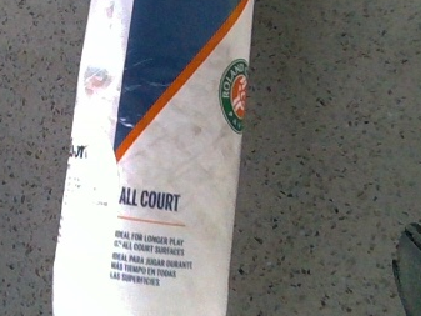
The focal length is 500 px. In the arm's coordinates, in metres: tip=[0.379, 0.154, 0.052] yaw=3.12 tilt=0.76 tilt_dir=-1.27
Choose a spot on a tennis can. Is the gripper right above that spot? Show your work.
Tennis can: pixel (162, 104)
Spot straight below the gripper: (228, 226)
Gap right in the picture ≈ -0.021 m
Gap up in the picture ≈ 0.045 m
Picture right, in the arm's axes = (cos(yaw), sin(yaw)) = (cos(3.12), sin(3.12)) = (-1.000, 0.022)
Picture up, in the arm's axes = (-sin(yaw), cos(yaw)) = (-0.022, -1.000)
Move = gap right × picture right + gap up × picture up = -0.021 × (-1.000, 0.022) + 0.045 × (-0.022, -1.000) = (0.020, -0.045) m
Goal = tip + move = (0.379, 0.154) + (0.020, -0.045) = (0.399, 0.109) m
Distance to move = √(0.020² + (-0.045)²) = 0.049 m
Lined up (within 0.02 m)? 0.049 ≥ 0.02, so no
